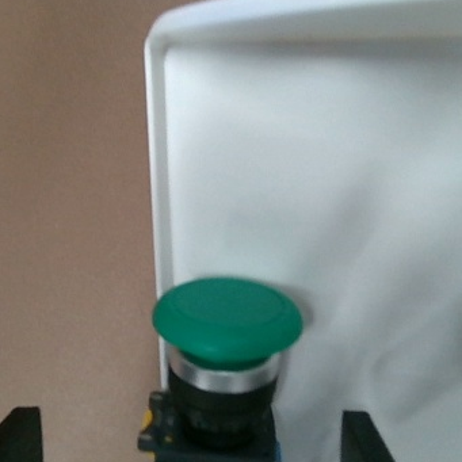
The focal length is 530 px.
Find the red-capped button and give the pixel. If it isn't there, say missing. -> missing
Locate a button and estimate the distance from the camera (m). If it isn't there, say missing. -> (225,416), 0.17 m
